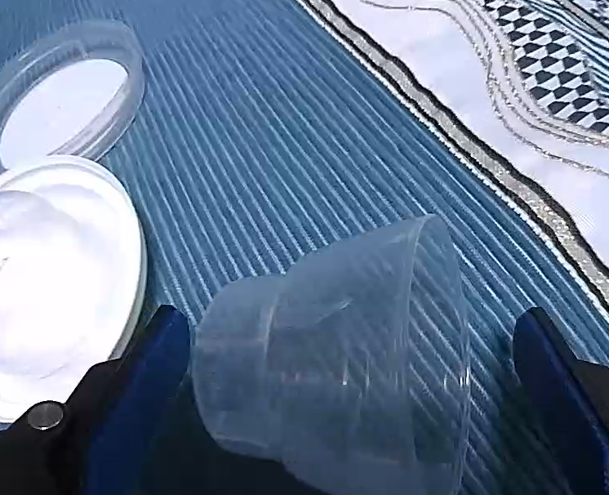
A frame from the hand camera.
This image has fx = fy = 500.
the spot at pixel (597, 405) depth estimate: 74 mm
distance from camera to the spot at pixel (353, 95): 185 mm
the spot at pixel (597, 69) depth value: 169 mm
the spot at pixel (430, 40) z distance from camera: 190 mm
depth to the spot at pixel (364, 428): 89 mm
